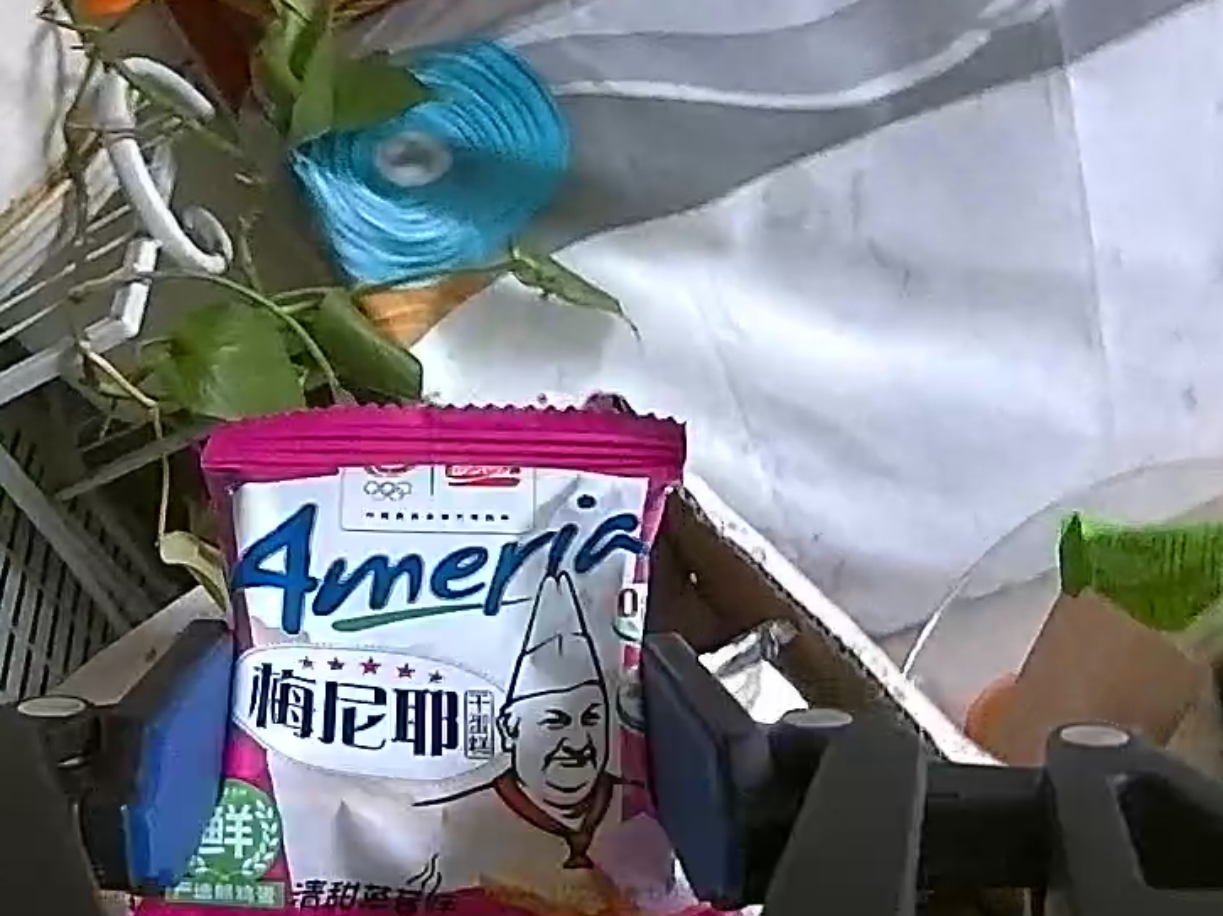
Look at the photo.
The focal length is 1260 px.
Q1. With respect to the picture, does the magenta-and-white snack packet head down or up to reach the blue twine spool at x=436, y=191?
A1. Up

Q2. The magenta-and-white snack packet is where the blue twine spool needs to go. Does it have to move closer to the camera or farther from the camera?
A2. Closer

